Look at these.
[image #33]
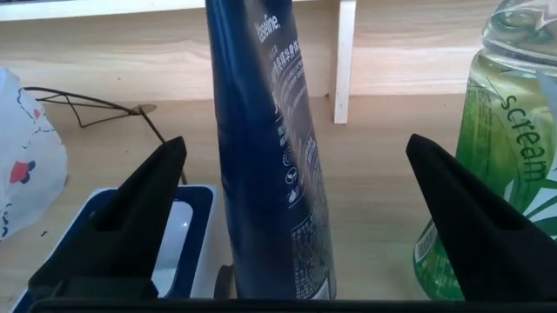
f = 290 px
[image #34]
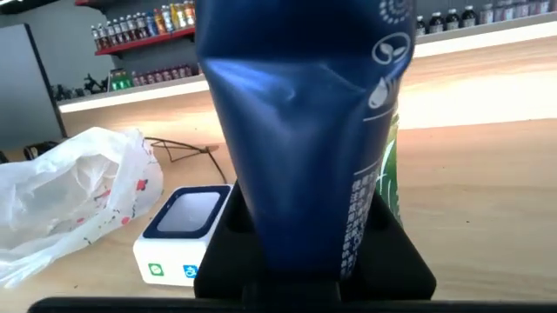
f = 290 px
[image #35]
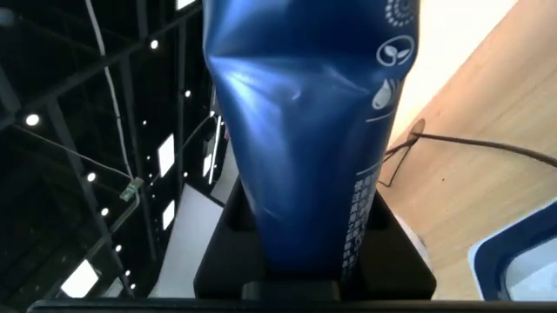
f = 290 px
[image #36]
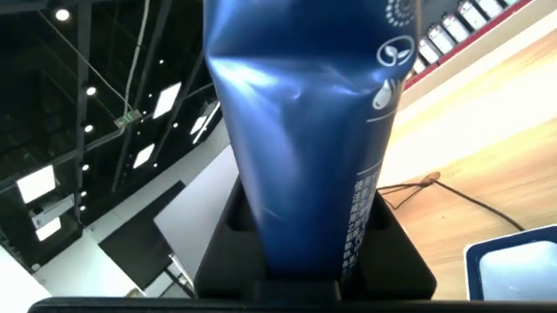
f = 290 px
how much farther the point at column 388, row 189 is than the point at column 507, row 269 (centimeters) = 44.5
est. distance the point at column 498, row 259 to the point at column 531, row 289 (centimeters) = 3.4
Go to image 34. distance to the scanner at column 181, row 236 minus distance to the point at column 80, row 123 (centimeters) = -57.0
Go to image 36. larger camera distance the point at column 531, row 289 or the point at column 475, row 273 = point at column 475, row 273
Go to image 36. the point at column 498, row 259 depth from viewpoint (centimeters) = 27.3
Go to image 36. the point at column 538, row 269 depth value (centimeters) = 24.5
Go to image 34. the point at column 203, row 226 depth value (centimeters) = 31.0
